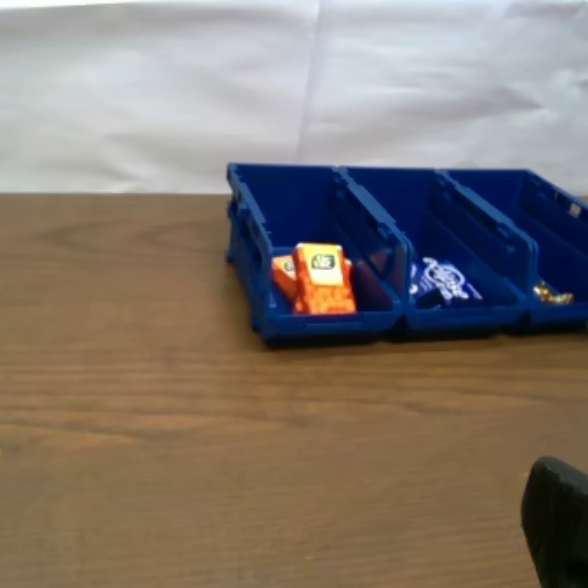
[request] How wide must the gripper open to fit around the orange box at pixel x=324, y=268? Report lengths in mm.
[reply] 40 mm
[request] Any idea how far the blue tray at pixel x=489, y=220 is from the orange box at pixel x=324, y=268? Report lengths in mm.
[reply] 142 mm
